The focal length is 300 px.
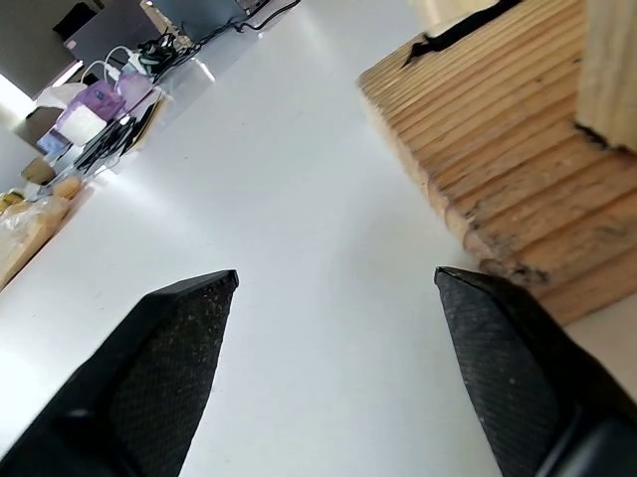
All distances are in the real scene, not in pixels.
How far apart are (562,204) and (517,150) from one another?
0.083 feet

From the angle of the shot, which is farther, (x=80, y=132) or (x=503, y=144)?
(x=80, y=132)

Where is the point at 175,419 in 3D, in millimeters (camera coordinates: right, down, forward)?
(-31, 34, 63)

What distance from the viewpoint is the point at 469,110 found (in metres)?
0.118

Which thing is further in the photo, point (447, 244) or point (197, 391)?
point (447, 244)

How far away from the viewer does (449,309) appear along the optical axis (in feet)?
0.289

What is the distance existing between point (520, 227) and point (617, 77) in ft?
0.143

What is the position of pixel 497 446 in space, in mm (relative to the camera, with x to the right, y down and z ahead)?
(37, 41, 65)

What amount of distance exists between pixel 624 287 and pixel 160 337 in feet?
0.350

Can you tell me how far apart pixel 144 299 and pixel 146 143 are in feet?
1.652

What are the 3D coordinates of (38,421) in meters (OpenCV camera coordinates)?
(-0.043, 0.025, 0.044)

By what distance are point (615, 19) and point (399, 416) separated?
114 mm

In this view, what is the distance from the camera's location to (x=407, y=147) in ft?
0.411

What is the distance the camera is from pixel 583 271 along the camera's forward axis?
7.4cm

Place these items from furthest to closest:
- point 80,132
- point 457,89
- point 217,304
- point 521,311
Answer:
point 80,132 > point 457,89 > point 217,304 > point 521,311

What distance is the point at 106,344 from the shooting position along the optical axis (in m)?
0.057

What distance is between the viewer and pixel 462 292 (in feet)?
0.257

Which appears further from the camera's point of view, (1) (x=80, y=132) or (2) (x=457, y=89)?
(1) (x=80, y=132)

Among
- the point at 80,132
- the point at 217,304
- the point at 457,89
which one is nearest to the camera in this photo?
the point at 217,304

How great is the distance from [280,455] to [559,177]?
0.381ft

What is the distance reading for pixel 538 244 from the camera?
0.078 metres

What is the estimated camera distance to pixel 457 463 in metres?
0.071

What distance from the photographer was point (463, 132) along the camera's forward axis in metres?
0.113
